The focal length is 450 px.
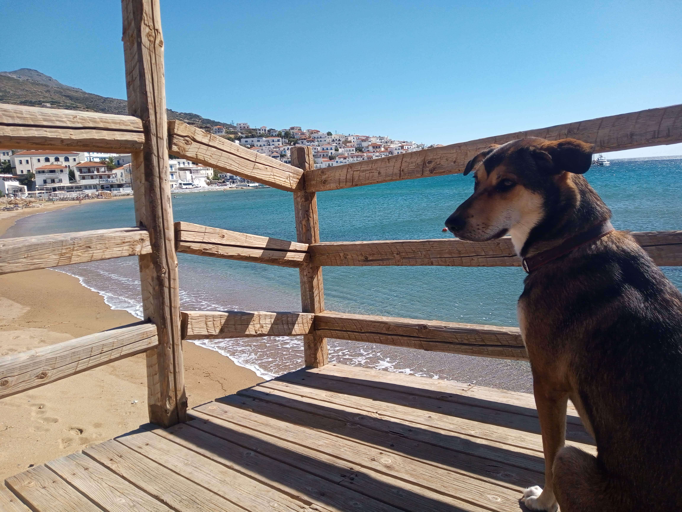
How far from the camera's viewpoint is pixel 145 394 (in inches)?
210

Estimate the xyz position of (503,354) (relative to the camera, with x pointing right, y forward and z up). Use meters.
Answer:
(1.08, 2.98, -0.65)

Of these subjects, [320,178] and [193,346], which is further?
[193,346]

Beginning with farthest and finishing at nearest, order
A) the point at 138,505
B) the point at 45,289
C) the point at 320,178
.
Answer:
the point at 45,289
the point at 320,178
the point at 138,505

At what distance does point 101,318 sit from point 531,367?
8874 mm

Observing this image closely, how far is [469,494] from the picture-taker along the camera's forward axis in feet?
6.69

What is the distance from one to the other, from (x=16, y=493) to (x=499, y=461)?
7.84 ft

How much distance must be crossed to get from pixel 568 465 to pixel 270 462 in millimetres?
1493

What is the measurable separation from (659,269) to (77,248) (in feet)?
8.83

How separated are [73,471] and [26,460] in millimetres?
1807

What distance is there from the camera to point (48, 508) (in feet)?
6.64

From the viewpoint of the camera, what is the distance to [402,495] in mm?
2057

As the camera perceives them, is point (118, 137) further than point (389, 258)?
No

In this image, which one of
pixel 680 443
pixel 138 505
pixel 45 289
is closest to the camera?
pixel 680 443

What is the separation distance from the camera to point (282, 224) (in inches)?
1405

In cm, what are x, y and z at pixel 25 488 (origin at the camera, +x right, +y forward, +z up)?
(-154, 219, -114)

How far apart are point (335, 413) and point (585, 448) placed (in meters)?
1.47

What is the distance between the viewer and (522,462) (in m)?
2.29

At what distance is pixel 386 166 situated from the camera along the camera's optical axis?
3.28 m

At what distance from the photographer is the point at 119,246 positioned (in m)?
2.51

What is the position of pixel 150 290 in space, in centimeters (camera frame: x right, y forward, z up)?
(-118, 276, -21)

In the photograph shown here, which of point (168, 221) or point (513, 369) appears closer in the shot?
point (168, 221)

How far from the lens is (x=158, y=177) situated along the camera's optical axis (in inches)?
106
